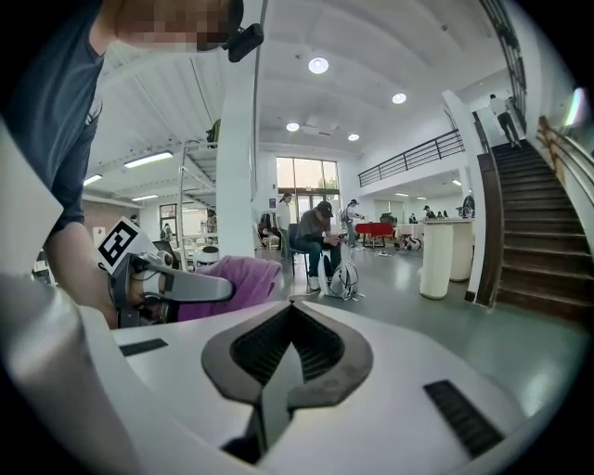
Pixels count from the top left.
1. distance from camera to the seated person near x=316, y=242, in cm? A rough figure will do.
166 centimeters
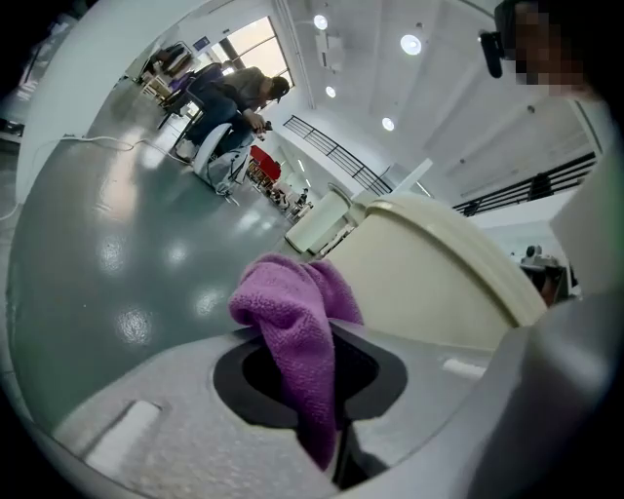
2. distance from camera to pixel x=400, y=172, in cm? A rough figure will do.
554 centimeters
